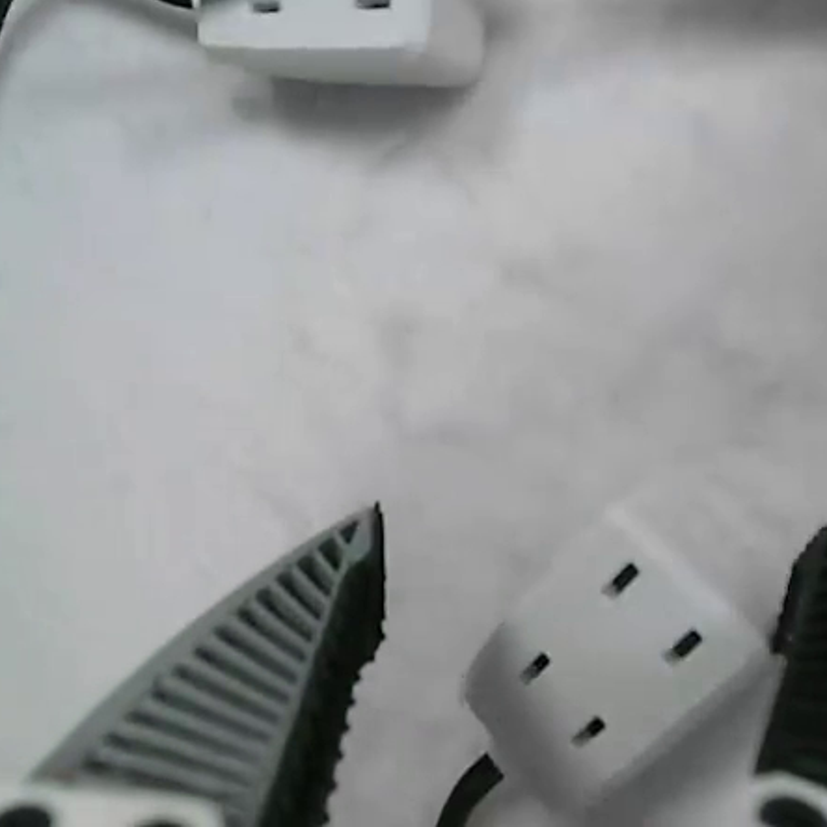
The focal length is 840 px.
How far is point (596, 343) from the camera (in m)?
0.139
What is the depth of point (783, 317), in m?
0.123
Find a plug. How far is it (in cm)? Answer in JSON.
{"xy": [382, 15], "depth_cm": 12.7}
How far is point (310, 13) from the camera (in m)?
0.134
